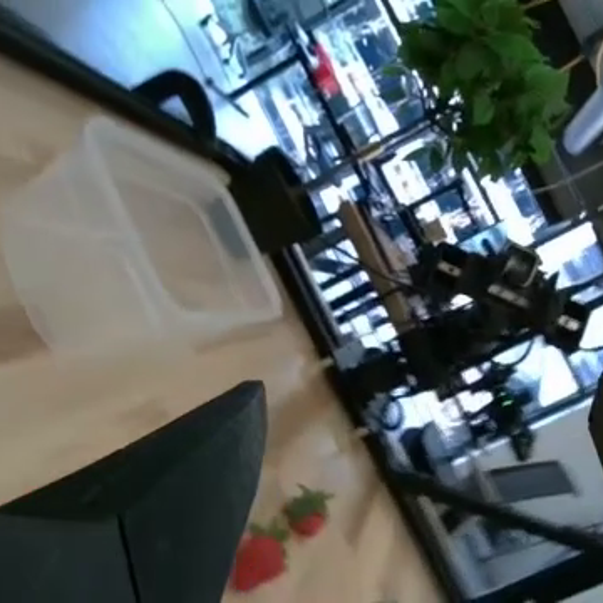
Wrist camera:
To grasp the strawberry at x=305, y=510, the jaws have to slide left.
The strawberry at x=305, y=510 lies at roughly 45.4 centimeters from the camera.
